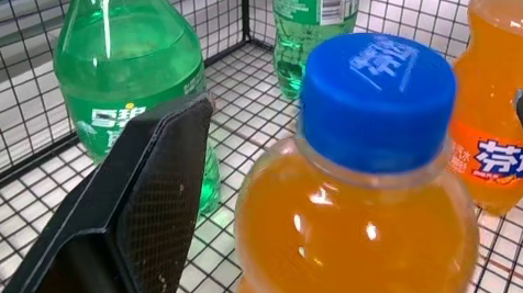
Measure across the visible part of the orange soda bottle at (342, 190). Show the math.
Physical size ~ 5.4 cm
Opposite edges: (241, 190), (466, 190)
Size in the image = 466 - 241 = 225 px
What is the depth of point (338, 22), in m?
0.30
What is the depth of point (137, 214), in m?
0.07
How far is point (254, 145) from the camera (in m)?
0.29
